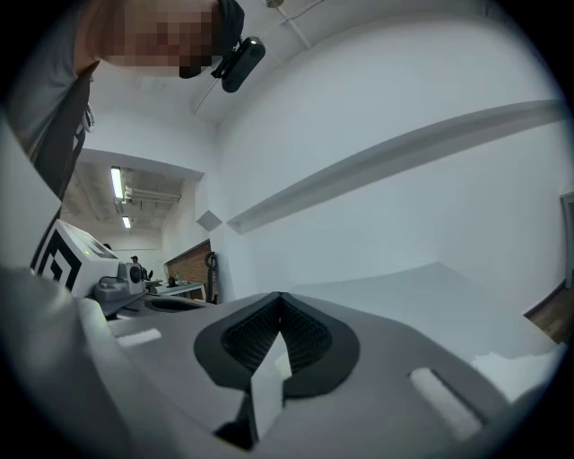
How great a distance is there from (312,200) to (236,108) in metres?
1.800

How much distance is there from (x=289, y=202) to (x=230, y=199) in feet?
2.261

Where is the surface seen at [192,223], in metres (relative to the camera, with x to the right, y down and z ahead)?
(-1.775, -0.071, 2.265)

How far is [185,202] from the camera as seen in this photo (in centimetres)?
261.7

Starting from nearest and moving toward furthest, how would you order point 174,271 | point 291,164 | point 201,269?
point 291,164 → point 201,269 → point 174,271

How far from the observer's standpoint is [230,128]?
150.1 cm

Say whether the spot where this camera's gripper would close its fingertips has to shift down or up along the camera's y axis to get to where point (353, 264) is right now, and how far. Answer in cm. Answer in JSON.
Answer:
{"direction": "down", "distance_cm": 19.1}

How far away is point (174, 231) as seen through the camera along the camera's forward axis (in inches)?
126.06

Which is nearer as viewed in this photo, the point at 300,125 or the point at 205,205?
the point at 300,125

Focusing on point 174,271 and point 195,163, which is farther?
point 174,271

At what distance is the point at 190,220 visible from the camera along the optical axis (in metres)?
2.325

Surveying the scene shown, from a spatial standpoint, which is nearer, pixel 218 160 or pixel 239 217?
pixel 239 217

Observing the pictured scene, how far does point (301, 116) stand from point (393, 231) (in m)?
1.061

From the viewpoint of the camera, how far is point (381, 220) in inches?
29.09

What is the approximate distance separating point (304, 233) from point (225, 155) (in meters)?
1.403

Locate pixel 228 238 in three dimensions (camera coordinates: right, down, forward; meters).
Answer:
(-0.631, 0.116, 1.405)

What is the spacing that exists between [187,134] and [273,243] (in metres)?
1.816

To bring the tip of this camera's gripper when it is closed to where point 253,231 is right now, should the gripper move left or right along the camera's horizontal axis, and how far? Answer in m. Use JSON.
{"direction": "left", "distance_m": 0.340}

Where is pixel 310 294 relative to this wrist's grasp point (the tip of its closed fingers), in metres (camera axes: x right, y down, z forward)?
(0.162, 0.372, 0.691)

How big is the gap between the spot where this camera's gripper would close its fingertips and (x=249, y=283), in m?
1.482

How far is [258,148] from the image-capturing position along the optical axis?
3.793ft

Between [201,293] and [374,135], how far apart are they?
3362mm

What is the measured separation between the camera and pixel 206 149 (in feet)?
5.042

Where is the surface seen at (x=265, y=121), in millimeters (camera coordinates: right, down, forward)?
(-209, -1044, 1126)

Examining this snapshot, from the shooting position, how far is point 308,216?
104.1 centimetres

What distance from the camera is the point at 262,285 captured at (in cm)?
131.7

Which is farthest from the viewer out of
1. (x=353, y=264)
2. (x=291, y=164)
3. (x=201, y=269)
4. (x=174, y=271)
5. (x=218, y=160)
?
(x=174, y=271)
